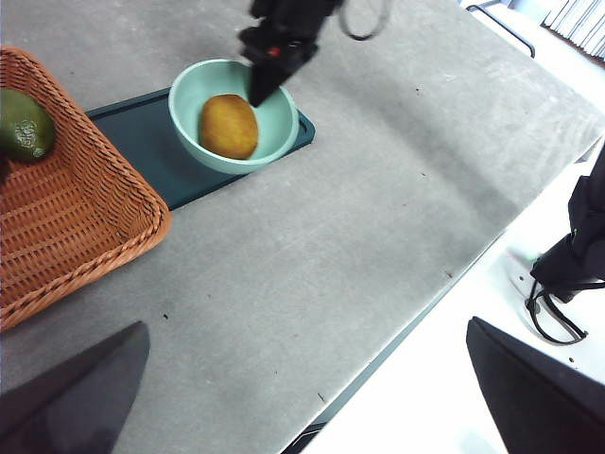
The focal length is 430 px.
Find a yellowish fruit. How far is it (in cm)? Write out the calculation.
Pixel: (228, 127)
Edges: (199, 126), (257, 126)
Size in pixels = 257 - 199 = 58 px
True size ≈ 6.5 cm
Depth = focal length × true size / size in pixels = 430 × 6.5 / 58 = 48.2 cm
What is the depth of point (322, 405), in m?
0.39
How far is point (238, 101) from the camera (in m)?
0.50
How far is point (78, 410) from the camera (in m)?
0.09
